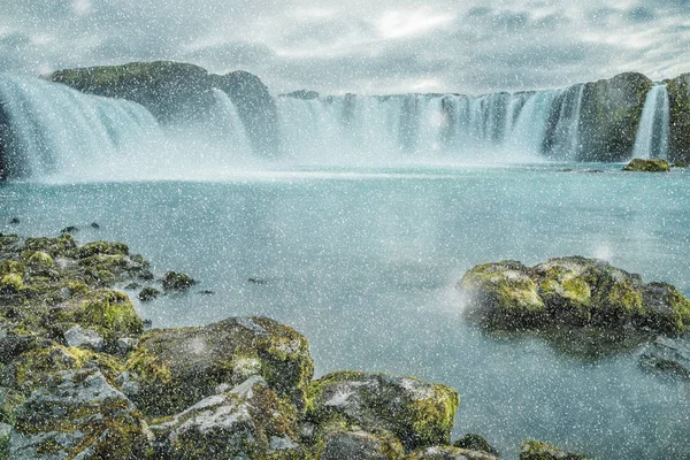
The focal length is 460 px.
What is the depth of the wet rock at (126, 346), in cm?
652.7
